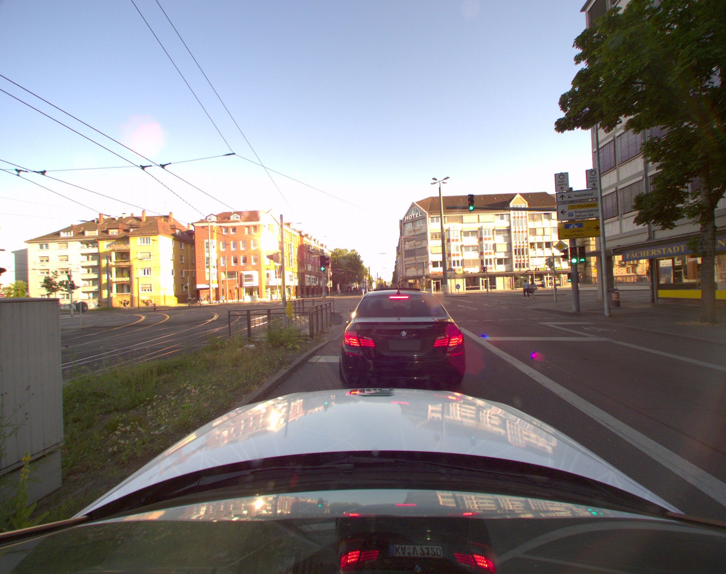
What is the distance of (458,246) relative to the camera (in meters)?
58.9

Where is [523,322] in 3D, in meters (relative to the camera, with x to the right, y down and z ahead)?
(6.06, 1.42, 10.62)

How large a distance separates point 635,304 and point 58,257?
3688 inches

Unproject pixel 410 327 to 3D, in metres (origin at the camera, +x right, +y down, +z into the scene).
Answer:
(0.53, 0.51, 3.37)

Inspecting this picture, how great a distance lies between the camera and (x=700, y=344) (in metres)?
6.50

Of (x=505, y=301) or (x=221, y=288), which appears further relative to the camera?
(x=221, y=288)

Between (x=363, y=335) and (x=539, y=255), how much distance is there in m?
63.6

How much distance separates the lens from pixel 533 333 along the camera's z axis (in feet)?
27.2

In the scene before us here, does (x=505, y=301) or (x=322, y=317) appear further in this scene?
(x=505, y=301)

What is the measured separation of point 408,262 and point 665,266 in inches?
1851

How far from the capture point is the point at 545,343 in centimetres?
674

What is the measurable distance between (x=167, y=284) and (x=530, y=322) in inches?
2719

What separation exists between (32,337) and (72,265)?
84570mm

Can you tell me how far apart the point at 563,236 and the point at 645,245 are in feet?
12.3

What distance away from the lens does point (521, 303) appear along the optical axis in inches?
791

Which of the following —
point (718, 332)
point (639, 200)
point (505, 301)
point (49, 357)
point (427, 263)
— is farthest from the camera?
point (427, 263)

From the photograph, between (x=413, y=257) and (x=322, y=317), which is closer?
(x=322, y=317)

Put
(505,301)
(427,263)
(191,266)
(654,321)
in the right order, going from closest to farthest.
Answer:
(654,321)
(505,301)
(427,263)
(191,266)

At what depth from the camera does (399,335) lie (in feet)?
11.4

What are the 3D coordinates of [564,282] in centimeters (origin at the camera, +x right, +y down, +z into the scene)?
(4052, -69, 5610)

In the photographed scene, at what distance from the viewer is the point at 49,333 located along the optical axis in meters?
1.94

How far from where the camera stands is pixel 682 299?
1304 centimetres

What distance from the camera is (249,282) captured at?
5729 cm
